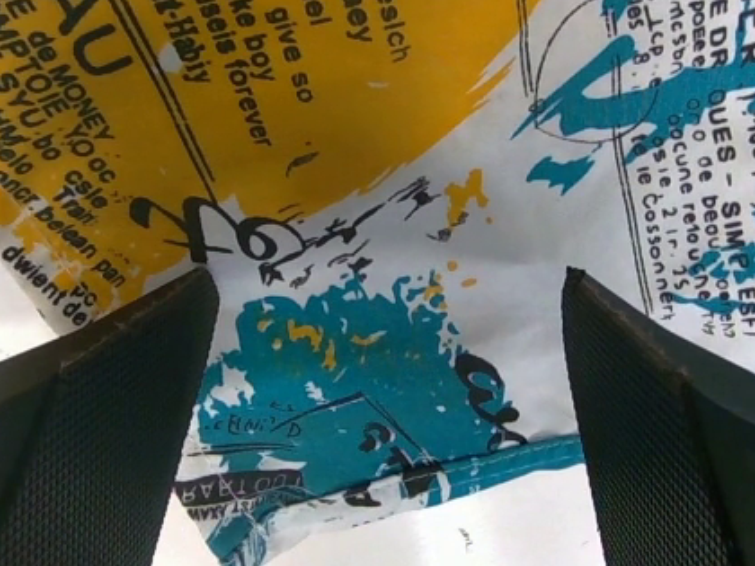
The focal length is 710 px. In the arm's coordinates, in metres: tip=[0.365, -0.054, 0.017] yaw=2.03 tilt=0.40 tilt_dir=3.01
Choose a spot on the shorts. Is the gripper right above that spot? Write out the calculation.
Shorts: pixel (428, 35)
Where the gripper would land: (378, 265)
Gap right in the image ≈ 0.010 m
Gap up in the image ≈ 0.052 m
Image right, in the arm's axes = (cos(yaw), sin(yaw)) = (cos(2.03), sin(2.03)) = (-0.443, 0.896)
Image up, in the arm's axes = (-sin(yaw), cos(yaw)) = (-0.896, -0.443)
Move = gap right × image right + gap up × image up = 0.010 × (-0.443, 0.896) + 0.052 × (-0.896, -0.443) = (-0.051, -0.014) m
Target = tip + move = (0.365, -0.054) + (-0.051, -0.014) = (0.314, -0.068) m
Distance to move = √((-0.051)² + (-0.014)²) = 0.053 m
Lined up (within 0.02 m)? 0.053 ≥ 0.02, so no
